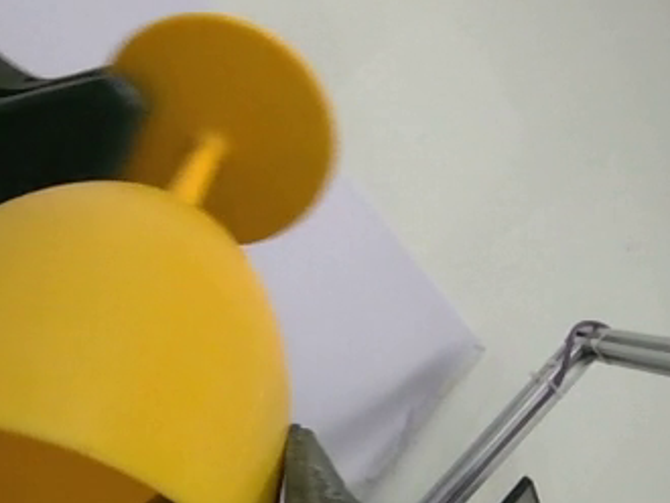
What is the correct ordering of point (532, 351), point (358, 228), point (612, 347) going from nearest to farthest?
point (612, 347) → point (358, 228) → point (532, 351)

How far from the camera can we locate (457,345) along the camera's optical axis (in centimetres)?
105.6

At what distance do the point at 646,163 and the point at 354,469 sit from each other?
23.49 inches

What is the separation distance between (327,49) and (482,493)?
0.602m

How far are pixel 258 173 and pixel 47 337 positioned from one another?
152mm

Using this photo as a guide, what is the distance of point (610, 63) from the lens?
3.723 feet

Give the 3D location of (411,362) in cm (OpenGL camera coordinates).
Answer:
(9.6, -14.3, -102.1)

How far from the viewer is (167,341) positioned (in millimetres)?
122

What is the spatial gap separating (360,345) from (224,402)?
86.6 centimetres

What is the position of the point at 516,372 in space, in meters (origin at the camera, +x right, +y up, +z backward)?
(0.248, -0.167, -1.104)

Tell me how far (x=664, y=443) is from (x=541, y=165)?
0.461 m

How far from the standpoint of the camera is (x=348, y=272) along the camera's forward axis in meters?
0.967

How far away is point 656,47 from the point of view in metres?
1.166

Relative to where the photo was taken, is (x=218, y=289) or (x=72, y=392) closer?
(x=72, y=392)

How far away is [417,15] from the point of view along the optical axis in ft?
3.315

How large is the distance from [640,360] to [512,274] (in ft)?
0.885

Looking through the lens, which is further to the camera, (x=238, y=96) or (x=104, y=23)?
(x=104, y=23)

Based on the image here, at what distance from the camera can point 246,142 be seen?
25.3 cm

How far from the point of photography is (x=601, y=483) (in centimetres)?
114.9

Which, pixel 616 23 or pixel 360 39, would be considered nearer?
pixel 360 39

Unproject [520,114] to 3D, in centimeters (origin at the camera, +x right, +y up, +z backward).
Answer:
(23.8, 17.4, -107.9)

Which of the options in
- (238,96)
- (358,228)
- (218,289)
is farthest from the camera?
(358,228)

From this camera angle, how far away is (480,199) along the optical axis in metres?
1.062
